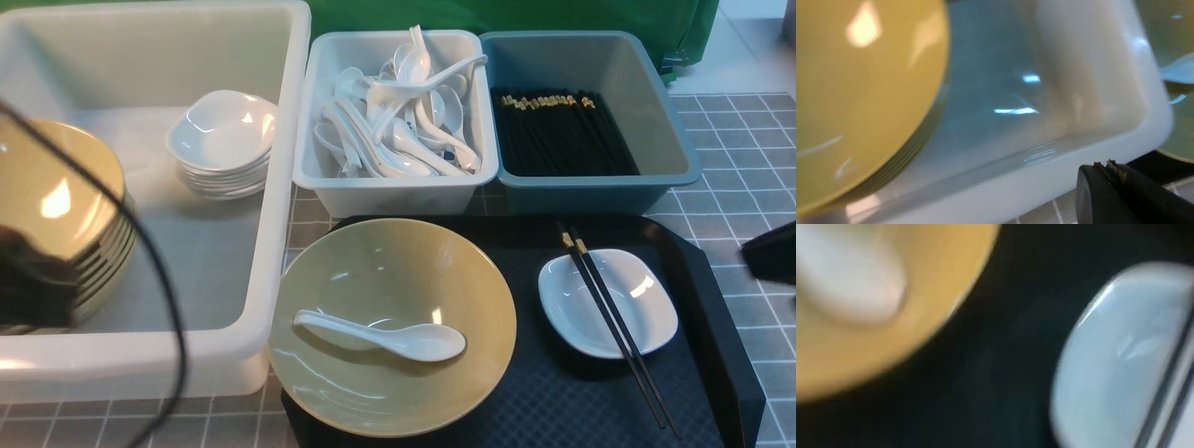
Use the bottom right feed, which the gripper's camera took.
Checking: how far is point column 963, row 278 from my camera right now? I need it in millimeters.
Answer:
298 millimeters
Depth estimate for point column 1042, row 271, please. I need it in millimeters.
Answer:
379 millimeters
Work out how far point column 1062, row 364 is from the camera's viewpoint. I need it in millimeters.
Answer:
333 millimeters
